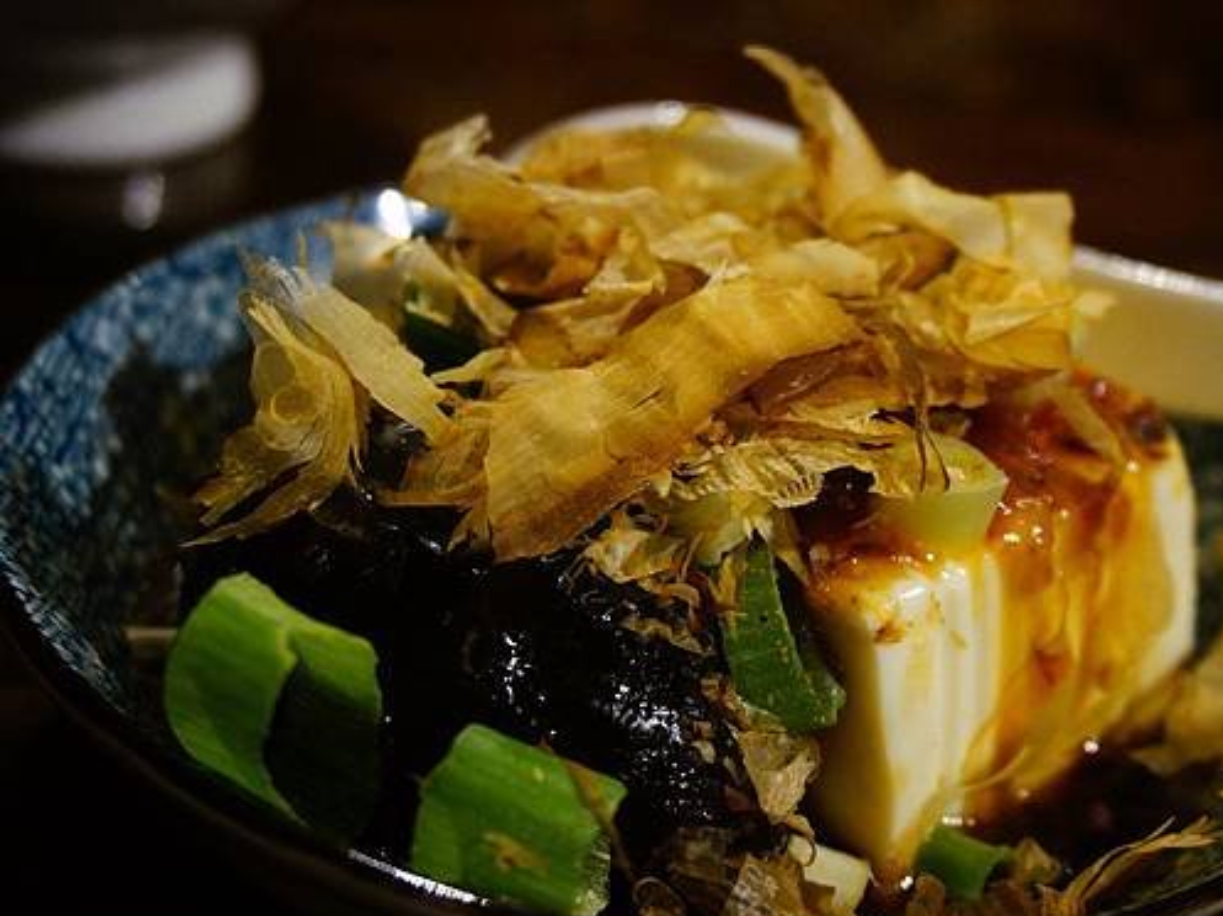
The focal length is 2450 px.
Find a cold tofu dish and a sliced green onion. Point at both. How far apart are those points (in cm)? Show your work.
Cold tofu dish: pixel (717, 542), depth ≈ 23.0 cm
Sliced green onion: pixel (279, 705), depth ≈ 22.3 cm
Difference in the image plane ≈ 4.2 cm
Depth difference = 23.0 − 22.3 = 0.7 cm
Straight-line distance = √(difference in the image plane² + depth difference²) = √(4.2² + 0.7²) = 4.3 cm
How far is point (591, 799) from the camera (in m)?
0.216
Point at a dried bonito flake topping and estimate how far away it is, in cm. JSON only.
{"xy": [660, 338], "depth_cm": 23.4}
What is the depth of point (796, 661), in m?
0.231
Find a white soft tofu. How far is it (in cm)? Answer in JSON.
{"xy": [997, 666], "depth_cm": 25.3}
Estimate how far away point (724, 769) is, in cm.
22.8
